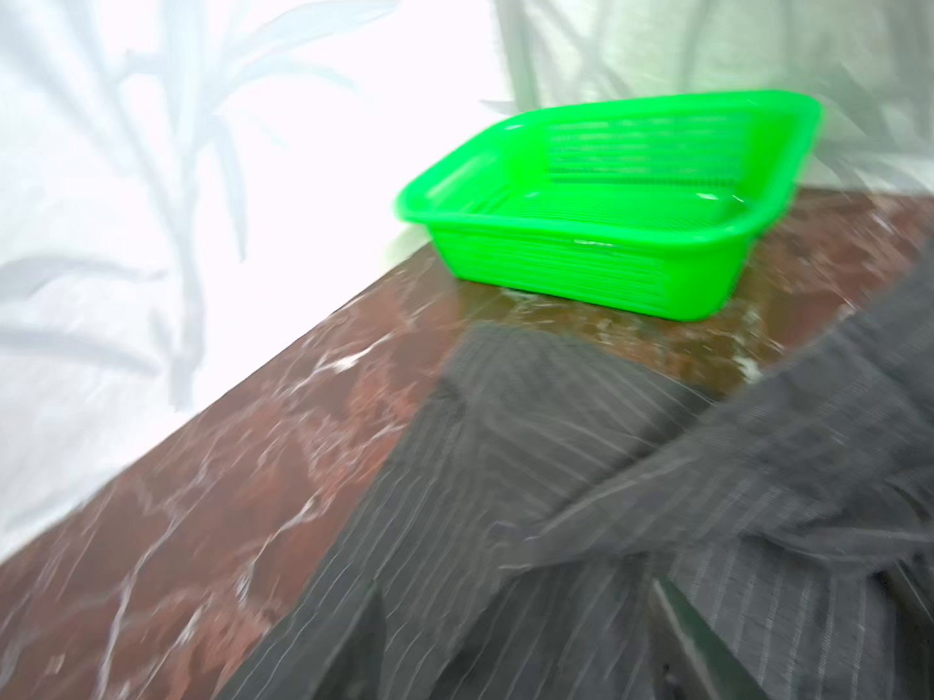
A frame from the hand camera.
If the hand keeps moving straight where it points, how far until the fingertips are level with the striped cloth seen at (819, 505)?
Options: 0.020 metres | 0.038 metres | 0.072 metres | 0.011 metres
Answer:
0.072 metres
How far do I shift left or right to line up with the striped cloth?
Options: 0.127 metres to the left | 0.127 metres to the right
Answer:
0.127 metres to the right
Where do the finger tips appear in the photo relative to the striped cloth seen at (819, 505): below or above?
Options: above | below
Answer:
below
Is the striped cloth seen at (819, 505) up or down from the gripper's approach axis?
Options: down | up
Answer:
down
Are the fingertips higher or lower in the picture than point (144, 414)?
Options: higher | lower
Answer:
lower
